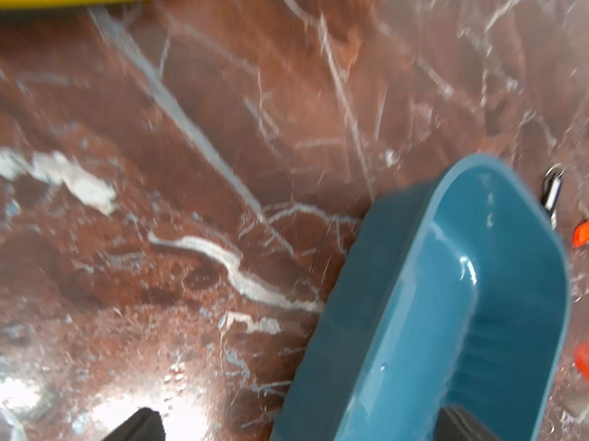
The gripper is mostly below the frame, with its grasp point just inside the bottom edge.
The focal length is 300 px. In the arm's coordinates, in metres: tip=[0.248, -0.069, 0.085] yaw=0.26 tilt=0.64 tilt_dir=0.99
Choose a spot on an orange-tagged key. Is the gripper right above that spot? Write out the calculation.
Orange-tagged key: at (585, 231)
Going straight down, the gripper lands at: (231, 347)
Gap right in the picture ≈ 0.431 m
Gap up in the picture ≈ 0.062 m
Picture right, in the arm's axes = (cos(yaw), sin(yaw)) = (cos(0.26), sin(0.26)) = (0.966, 0.257)
Picture up, in the arm's axes = (-sin(yaw), cos(yaw)) = (-0.257, 0.966)
Move = gap right × picture right + gap up × picture up = 0.431 × (0.966, 0.257) + 0.062 × (-0.257, 0.966) = (0.400, 0.171) m
Goal = tip + move = (0.248, -0.069) + (0.400, 0.171) = (0.648, 0.102) m
Distance to move = √(0.400² + 0.171²) = 0.435 m
Lined up (within 0.02 m)? 0.435 ≥ 0.02, so no
